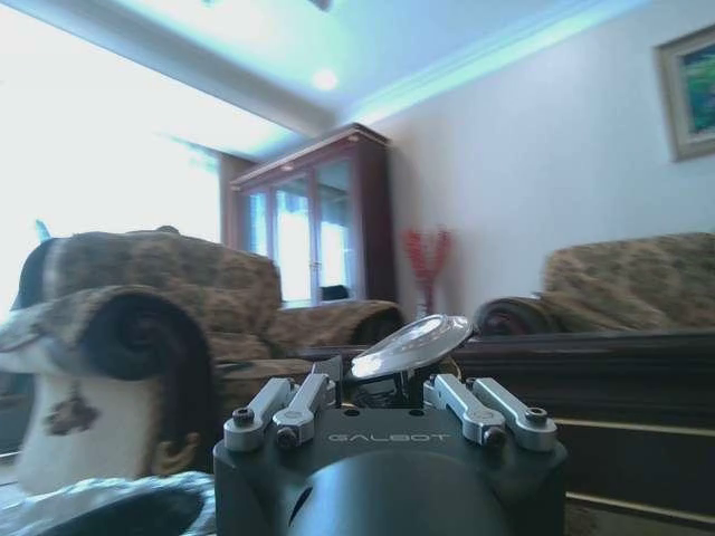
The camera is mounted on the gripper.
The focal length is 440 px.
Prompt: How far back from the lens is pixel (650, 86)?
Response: About 234.4 centimetres.

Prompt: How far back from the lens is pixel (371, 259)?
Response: About 311.0 centimetres.

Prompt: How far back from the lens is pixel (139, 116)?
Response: About 344.6 centimetres.

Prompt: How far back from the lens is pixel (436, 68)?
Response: About 321.2 centimetres.

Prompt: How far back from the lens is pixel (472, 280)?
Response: About 292.3 centimetres.

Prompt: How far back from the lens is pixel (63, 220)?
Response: About 309.7 centimetres.

